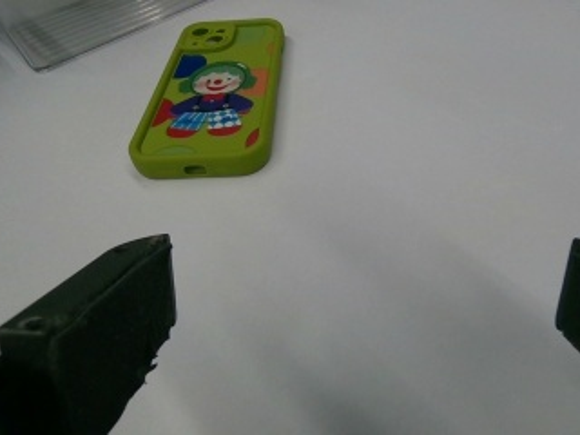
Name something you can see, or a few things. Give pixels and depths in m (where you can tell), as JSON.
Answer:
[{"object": "green phone case", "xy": [211, 100], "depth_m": 0.239}, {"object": "clear tray", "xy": [78, 28]}]

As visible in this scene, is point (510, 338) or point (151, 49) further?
point (151, 49)

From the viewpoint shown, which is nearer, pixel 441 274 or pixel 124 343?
pixel 124 343

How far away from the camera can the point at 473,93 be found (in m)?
0.233

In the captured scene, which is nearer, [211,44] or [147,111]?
[147,111]

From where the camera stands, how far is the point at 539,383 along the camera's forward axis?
130 millimetres

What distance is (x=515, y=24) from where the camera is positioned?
0.906ft

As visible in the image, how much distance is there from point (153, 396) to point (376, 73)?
0.730 feet

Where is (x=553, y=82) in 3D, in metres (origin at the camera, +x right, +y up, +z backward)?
(0.164, 0.084, -0.230)

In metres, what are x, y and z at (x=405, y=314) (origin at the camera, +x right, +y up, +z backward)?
(0.046, -0.039, -0.153)

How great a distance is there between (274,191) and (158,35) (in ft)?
0.664

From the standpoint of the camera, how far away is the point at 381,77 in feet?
0.832

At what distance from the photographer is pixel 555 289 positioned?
150 mm

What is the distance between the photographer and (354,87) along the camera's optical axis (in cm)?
25.0

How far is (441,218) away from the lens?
17.9 centimetres

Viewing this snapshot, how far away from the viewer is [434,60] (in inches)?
10.18

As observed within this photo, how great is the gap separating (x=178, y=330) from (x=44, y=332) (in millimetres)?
110

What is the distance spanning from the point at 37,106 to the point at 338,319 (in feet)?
0.829
